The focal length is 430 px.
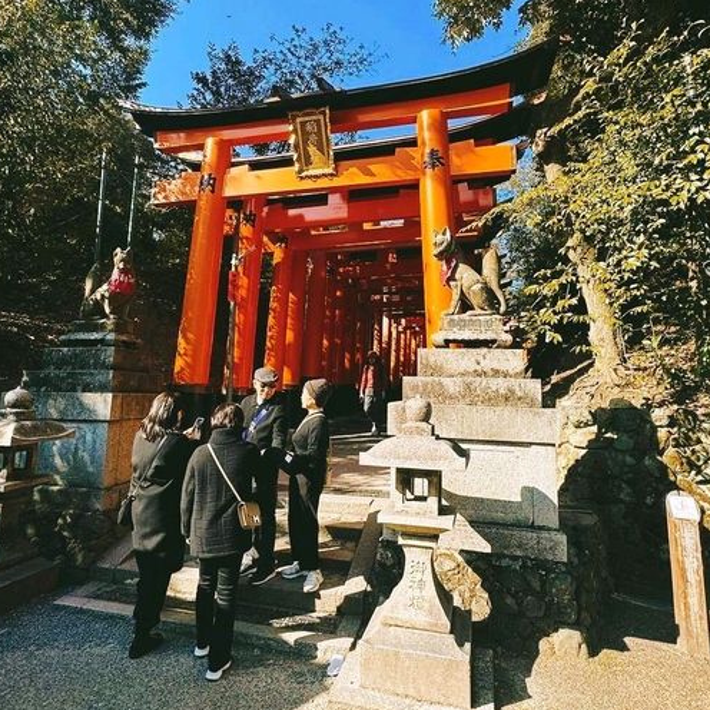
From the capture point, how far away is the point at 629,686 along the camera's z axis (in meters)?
3.00

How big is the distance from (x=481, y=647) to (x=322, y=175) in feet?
26.3

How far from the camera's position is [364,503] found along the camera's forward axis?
520cm

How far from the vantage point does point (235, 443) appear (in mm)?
3057

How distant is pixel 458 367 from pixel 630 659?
103 inches

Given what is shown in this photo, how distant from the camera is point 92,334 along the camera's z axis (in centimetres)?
548

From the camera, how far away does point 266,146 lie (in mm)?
16090

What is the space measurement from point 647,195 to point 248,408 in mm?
4923

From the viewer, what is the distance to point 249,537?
299 cm

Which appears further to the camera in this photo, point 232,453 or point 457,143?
point 457,143

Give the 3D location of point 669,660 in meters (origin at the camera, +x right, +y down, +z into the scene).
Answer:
(2.42, 2.37, 3.34)

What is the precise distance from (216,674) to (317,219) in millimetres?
9532

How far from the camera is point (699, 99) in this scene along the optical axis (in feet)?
16.0

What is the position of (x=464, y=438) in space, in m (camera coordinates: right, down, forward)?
(0.94, 0.73, 3.75)

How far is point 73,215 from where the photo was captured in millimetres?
9994

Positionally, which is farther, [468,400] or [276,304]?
[276,304]

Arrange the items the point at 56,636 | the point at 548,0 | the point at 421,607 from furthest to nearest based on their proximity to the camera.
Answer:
the point at 548,0 > the point at 56,636 > the point at 421,607

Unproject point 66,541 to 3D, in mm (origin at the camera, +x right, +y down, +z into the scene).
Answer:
(-3097, 2009, 4574)

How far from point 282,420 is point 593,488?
419 centimetres

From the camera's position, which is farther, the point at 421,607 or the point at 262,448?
the point at 262,448

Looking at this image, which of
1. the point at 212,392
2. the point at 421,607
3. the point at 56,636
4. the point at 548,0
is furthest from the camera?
the point at 212,392

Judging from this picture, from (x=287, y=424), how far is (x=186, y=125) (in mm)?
7876

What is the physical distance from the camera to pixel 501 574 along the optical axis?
139 inches
